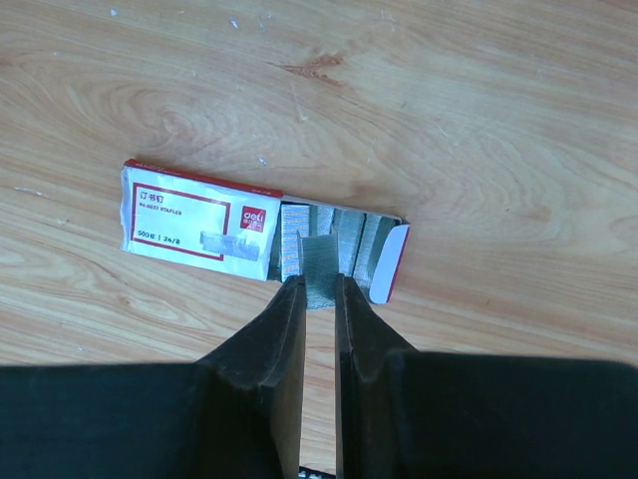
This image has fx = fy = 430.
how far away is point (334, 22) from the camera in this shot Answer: 16.3 cm
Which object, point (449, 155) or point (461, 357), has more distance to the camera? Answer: point (449, 155)
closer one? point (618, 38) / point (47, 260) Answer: point (618, 38)
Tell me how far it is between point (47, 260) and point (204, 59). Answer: 12.6 cm
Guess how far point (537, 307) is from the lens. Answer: 19.6 cm
